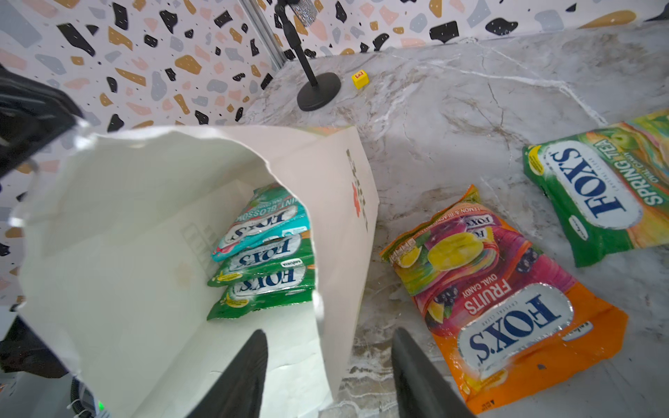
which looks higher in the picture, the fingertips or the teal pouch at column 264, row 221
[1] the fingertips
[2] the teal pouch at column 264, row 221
[2]
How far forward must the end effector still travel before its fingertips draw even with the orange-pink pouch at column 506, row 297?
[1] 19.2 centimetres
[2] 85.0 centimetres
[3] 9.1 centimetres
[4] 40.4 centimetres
[3]
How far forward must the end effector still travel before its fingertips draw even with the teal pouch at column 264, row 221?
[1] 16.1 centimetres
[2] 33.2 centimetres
[1]
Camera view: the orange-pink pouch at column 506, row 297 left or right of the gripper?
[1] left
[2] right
[2]
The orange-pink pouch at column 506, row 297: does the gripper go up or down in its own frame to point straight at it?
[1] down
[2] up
[1]
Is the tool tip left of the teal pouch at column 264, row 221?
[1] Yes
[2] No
[2]
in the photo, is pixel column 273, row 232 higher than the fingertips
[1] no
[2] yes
[2]
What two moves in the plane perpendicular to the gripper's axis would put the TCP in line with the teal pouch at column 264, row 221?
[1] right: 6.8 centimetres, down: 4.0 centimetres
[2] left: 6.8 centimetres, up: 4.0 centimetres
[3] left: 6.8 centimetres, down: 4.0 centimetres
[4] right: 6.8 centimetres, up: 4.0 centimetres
[3]
